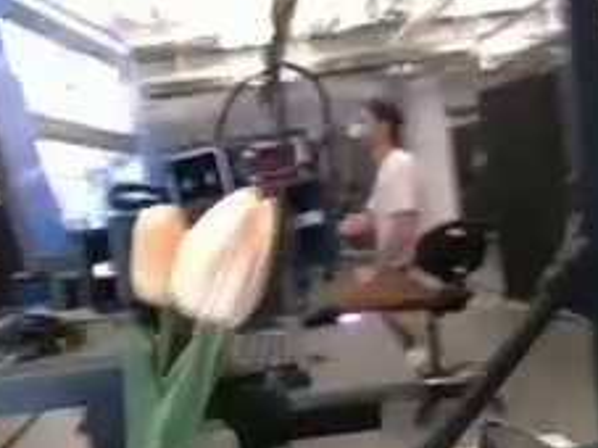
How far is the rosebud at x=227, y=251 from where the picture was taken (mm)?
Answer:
287 mm
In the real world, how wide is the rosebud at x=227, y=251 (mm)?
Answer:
31 mm
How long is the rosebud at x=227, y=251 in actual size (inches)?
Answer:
1.9 in
